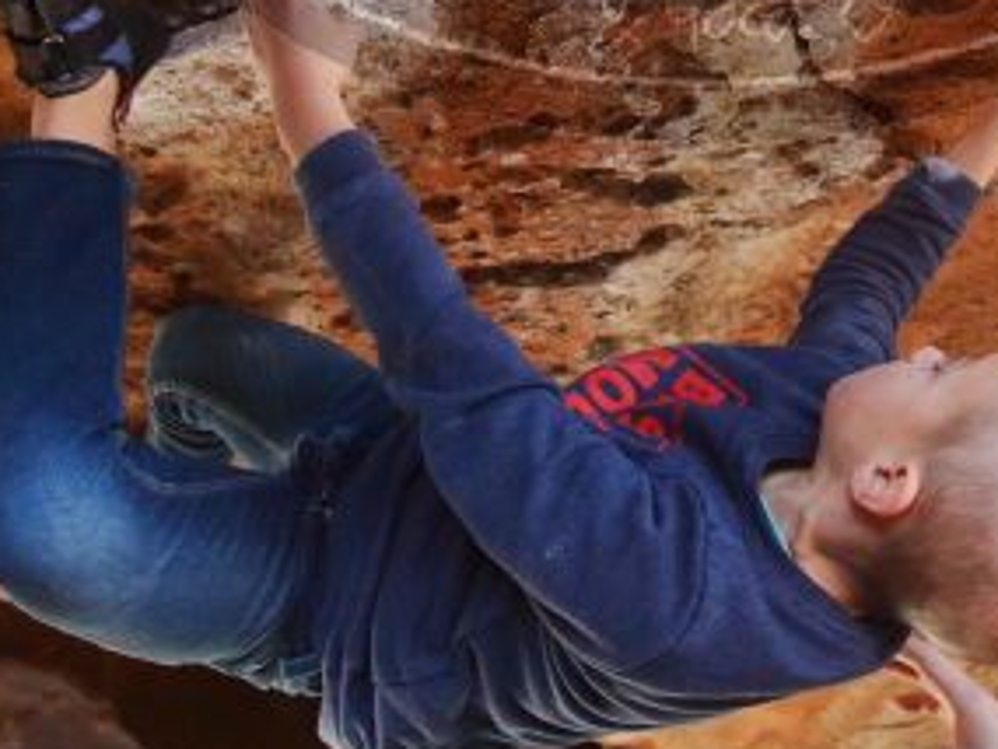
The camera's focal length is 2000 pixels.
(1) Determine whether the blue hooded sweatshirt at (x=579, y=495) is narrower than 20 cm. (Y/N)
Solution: N
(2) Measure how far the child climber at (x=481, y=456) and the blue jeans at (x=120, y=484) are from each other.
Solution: about 24.3 cm
